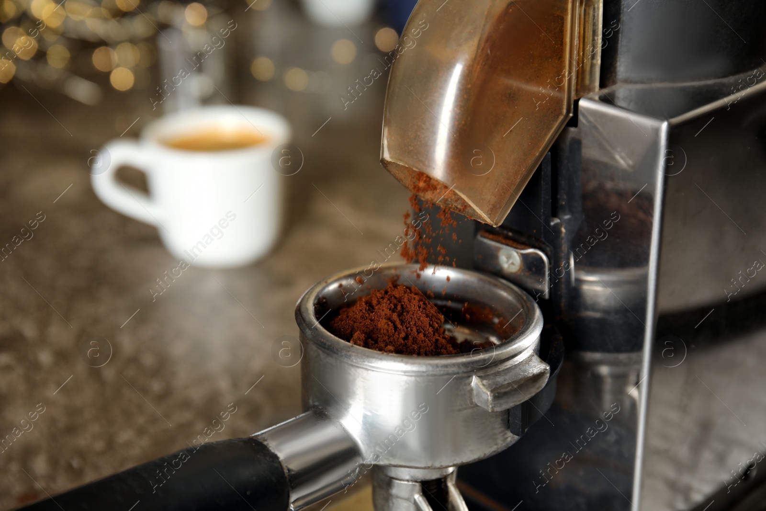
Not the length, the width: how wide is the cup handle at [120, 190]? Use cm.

Approximately 2.6 cm.

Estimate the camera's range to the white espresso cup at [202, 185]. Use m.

About 0.489 m.

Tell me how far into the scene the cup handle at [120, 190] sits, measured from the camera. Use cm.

49.7 cm, roughly.

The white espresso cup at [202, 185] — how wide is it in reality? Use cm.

7.3 cm, roughly.

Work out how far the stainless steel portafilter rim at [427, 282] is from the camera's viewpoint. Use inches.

The depth is 11.6 in.

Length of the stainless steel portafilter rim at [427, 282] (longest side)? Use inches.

Somewhere around 2.5 in.

